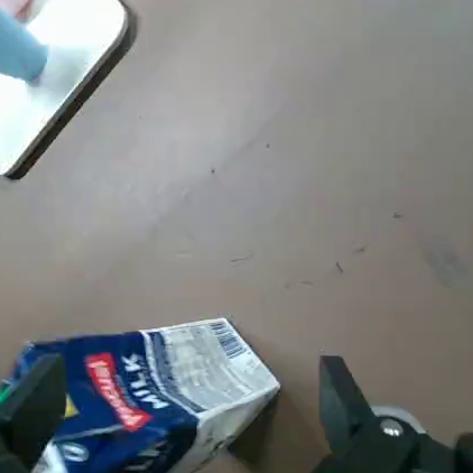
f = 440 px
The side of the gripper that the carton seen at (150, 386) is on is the left.
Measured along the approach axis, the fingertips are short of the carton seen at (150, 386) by 80 mm.
